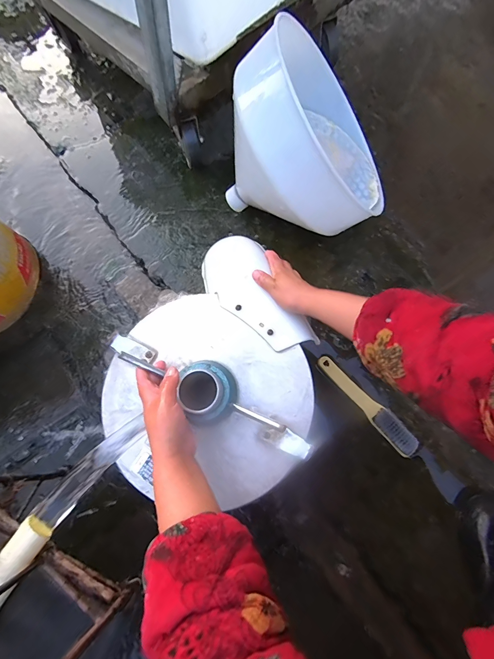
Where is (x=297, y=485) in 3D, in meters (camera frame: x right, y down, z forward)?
(0.090, 0.279, 0.565)

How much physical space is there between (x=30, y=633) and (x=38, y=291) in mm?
595

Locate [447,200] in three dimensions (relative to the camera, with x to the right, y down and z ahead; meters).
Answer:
(0.458, -0.295, 0.725)

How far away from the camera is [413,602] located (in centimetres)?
51.4

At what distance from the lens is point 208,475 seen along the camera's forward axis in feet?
1.496

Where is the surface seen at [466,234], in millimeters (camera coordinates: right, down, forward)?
(497, -216, 719)

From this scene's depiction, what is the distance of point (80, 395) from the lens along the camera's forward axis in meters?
0.623

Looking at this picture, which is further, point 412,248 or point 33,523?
point 412,248

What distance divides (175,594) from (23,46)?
54.26 inches

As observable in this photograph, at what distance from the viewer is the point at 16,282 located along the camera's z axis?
648mm

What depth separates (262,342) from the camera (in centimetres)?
50.1

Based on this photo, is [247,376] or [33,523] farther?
[247,376]

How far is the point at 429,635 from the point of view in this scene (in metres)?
0.503

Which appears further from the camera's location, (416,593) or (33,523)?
(416,593)

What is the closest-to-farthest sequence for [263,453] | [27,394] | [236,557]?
[236,557] → [263,453] → [27,394]

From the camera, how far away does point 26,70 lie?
0.900 m

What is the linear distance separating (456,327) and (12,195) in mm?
979

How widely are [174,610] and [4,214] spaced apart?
0.893 m

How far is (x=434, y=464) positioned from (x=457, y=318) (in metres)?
0.594

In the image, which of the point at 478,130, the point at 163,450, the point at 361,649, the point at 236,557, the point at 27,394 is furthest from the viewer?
the point at 478,130

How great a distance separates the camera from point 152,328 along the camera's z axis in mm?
525

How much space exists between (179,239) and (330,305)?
1.350 feet

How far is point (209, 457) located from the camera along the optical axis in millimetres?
463
